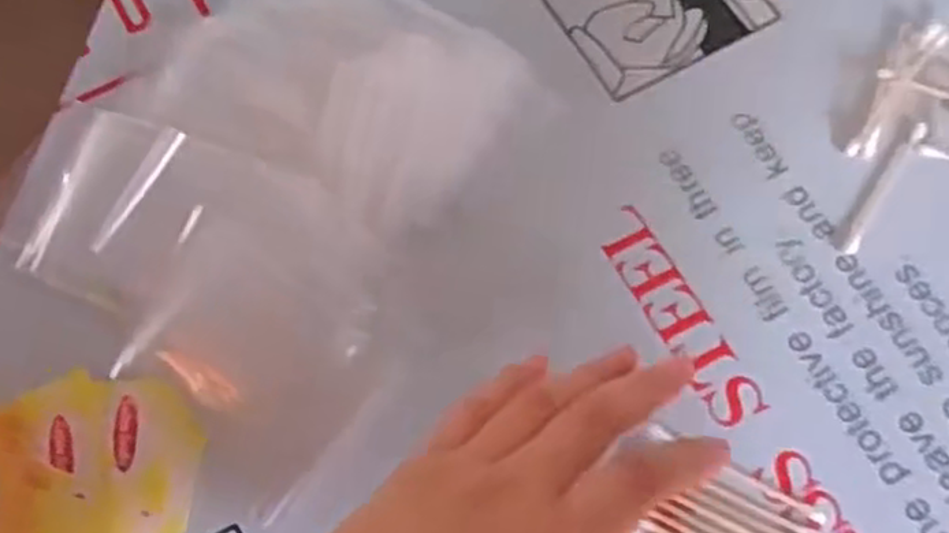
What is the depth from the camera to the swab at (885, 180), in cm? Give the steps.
Edges: (917, 121), (838, 253)
Actual span across the line of sight ≈ 6.5 cm
Apparent span = √((917 - 838)² + (253 - 121)²) = 154 px
Focal length ≈ 950 px
Depth = focal length · actual span / apparent span = 950 · 6.5 / 154 = 40.1 cm
